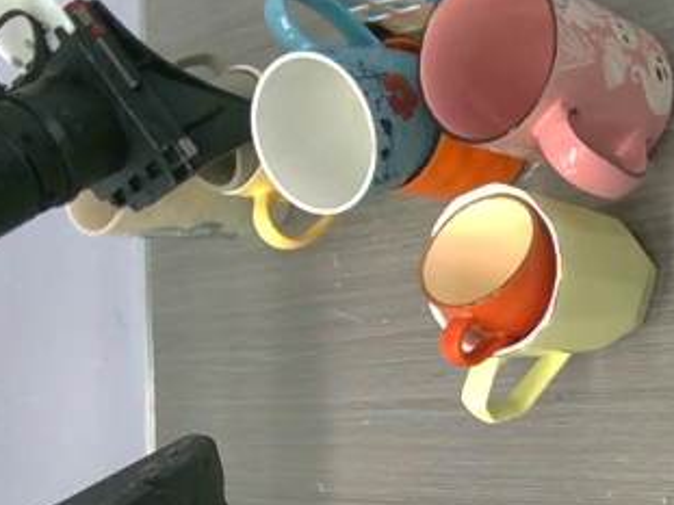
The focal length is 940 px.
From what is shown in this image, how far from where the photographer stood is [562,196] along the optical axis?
1.804ft

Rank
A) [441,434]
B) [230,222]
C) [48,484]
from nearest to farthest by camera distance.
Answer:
[441,434] → [230,222] → [48,484]

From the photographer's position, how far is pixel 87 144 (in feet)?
1.64

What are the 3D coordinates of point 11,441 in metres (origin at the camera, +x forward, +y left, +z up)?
(0.867, 0.277, -0.167)

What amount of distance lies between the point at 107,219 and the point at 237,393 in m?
0.18

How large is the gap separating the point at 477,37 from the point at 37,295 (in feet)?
1.86

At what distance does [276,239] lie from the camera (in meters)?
0.61

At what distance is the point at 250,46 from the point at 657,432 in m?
0.47

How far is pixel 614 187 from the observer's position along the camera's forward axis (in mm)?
424

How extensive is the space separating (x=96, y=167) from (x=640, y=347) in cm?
30.1

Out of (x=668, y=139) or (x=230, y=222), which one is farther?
(x=230, y=222)

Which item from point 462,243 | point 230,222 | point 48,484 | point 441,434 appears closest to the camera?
point 462,243

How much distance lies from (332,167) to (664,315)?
19.6cm

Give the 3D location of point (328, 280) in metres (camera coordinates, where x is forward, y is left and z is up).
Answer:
(0.702, 0.003, -0.022)

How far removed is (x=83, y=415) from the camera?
912mm

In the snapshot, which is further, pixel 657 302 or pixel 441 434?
pixel 441 434

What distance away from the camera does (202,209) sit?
67.9cm

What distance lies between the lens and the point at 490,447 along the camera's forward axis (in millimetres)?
576

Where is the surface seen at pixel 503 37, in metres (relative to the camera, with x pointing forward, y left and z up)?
(0.451, -0.081, 0.101)

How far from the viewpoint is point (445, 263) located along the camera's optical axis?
0.45 meters

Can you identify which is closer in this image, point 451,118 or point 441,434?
point 451,118

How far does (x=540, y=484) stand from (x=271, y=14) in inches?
11.94

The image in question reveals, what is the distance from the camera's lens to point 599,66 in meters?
0.44
